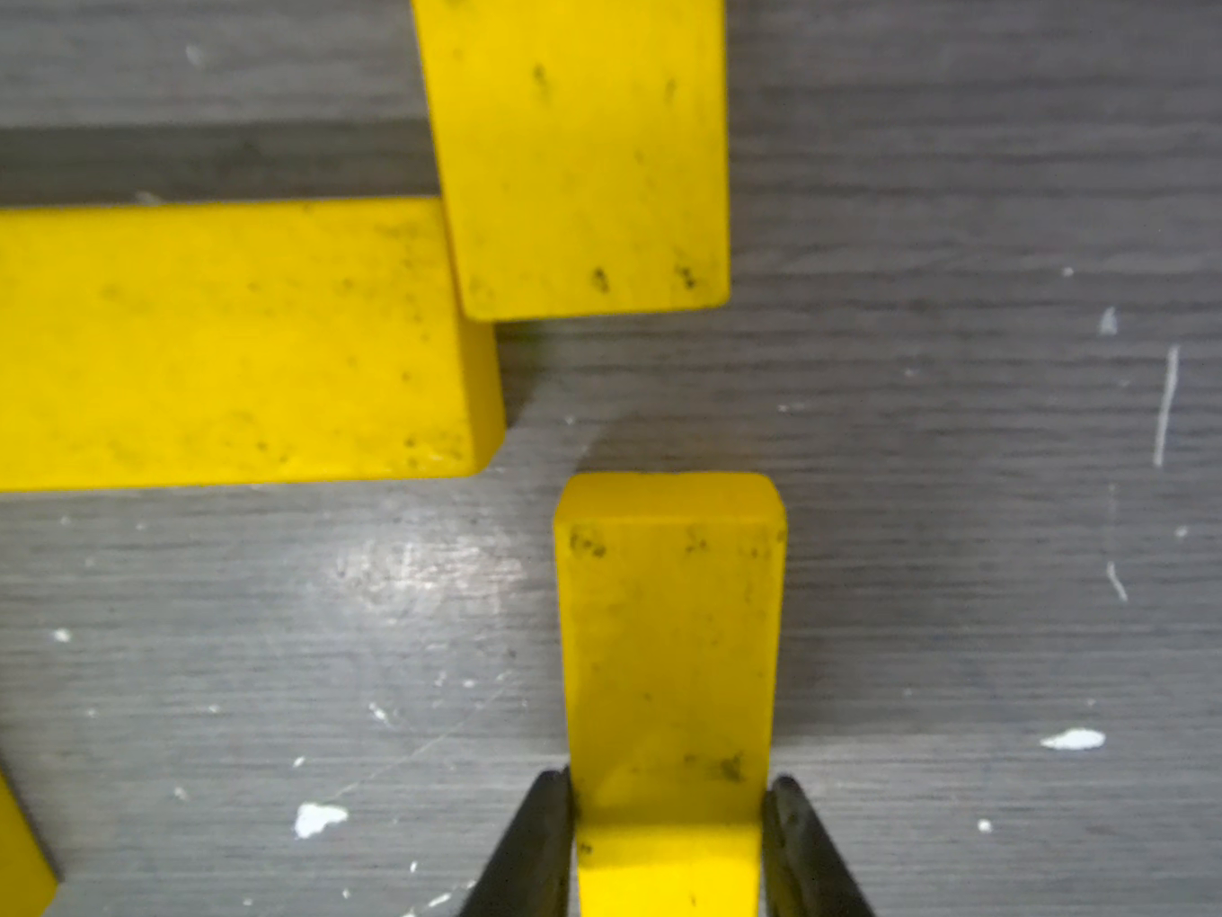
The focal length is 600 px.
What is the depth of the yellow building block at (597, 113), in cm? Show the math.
True size ≈ 2.8 cm
Endpoints: (432, 117), (724, 111)
Size in the image = √((724 − 432)² + (117 − 111)²) = 292 px
Distance from the camera = focal length × true size / size in the image = 600 × 2.8 / 292 = 5.8 cm
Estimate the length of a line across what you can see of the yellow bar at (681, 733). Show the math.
True size ≈ 2.7 cm
Endpoints: (570, 733), (770, 733)
Size in the image = 770 − 570 = 200 px
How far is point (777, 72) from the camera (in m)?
0.07
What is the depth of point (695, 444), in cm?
8.4
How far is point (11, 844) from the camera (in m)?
0.10
